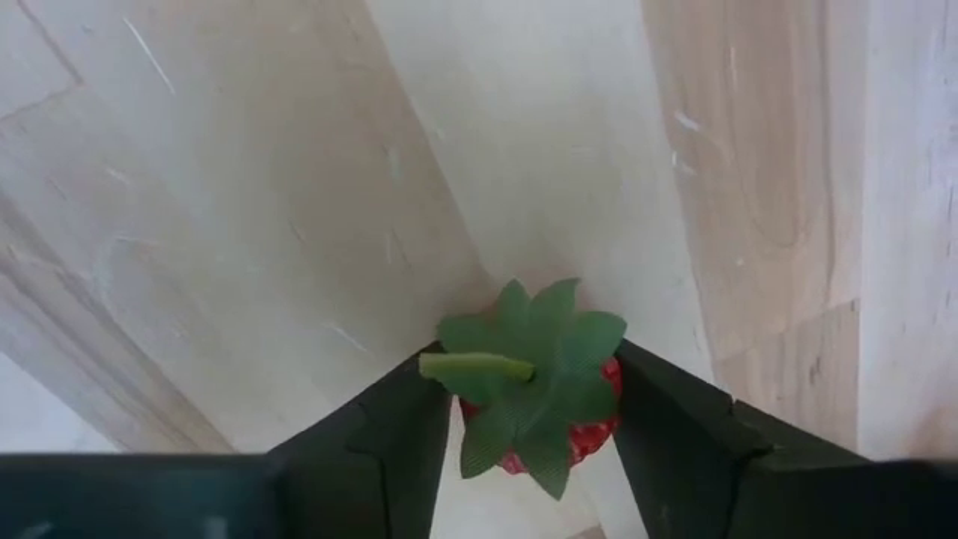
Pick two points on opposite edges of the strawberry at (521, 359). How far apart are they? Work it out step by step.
Real size ≈ 3.3 cm
Endpoints: (515, 472), (526, 294)
Size in the image = sqrt((526 - 515)^2 + (472 - 294)^2) = 178 px
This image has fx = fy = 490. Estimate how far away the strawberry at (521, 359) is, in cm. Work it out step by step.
Depth = focal length * real size / size in the image = 490 * 3.3 / 178 = 9.1 cm
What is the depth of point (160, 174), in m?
0.08
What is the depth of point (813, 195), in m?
0.11
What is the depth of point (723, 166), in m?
0.10
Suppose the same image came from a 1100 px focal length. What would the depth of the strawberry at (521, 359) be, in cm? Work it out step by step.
Depth = focal length * real size / size in the image = 1100 * 3.3 / 178 = 20.4 cm
